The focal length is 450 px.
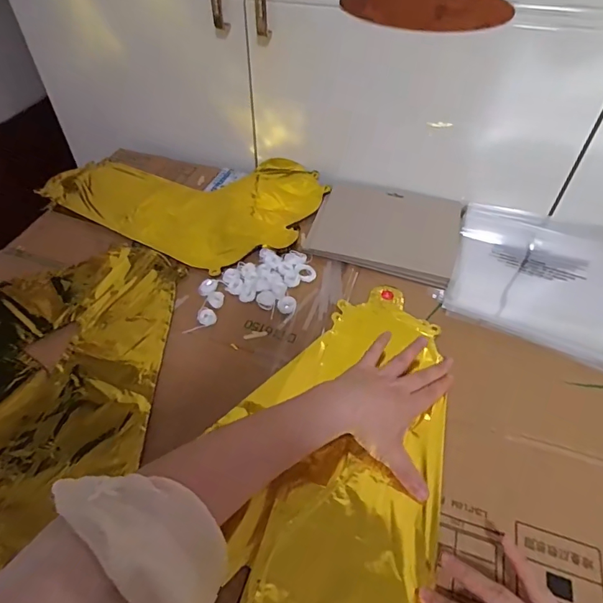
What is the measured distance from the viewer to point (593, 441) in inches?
18.28

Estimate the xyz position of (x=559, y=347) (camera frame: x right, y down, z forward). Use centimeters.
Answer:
(29.0, 4.6, 52.6)

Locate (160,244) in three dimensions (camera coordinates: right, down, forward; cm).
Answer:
(-19.7, -8.2, 60.3)

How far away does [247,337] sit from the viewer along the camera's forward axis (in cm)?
52.1

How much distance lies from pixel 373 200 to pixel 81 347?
0.45m

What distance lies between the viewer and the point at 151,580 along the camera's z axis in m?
0.29

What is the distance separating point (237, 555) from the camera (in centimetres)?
39.7

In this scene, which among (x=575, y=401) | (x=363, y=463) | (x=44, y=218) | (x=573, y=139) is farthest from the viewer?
(x=44, y=218)

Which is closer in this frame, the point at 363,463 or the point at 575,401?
the point at 363,463

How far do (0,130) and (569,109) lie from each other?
3.261ft

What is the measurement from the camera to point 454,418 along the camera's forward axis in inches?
18.68

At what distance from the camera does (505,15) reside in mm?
476

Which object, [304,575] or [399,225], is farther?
[399,225]

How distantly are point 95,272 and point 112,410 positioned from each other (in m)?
0.20

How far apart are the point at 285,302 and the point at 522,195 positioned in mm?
384

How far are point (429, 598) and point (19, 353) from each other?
1.516 ft

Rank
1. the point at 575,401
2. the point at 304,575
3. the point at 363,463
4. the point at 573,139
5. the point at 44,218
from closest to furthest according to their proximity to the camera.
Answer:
the point at 304,575 → the point at 363,463 → the point at 575,401 → the point at 573,139 → the point at 44,218

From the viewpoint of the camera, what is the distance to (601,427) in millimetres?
470

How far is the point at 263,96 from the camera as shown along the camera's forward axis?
0.65 metres

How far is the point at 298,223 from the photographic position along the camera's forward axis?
0.64 m

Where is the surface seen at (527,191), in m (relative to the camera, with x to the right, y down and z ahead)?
(0.323, -0.163, 0.637)

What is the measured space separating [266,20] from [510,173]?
0.40 meters
